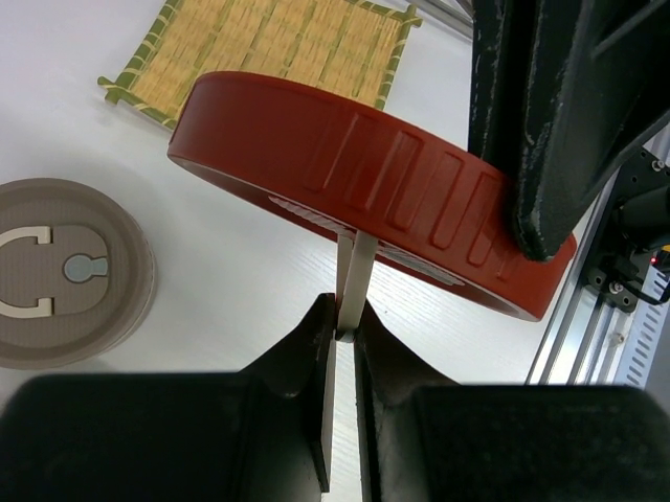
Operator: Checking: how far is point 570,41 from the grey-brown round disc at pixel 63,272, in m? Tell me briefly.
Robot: About 0.275 m apart.
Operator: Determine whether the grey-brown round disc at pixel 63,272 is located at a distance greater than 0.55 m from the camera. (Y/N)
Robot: N
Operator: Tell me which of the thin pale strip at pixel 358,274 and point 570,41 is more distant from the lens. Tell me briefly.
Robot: That would be the thin pale strip at pixel 358,274.
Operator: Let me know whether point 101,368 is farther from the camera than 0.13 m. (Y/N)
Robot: Y
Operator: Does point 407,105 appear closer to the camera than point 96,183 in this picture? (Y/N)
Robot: N
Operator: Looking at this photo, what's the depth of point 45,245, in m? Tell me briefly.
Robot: Approximately 0.243 m.
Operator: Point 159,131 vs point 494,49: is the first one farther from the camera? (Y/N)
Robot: Y
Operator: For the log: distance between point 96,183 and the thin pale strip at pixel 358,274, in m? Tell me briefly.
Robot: That's roughly 0.291 m.
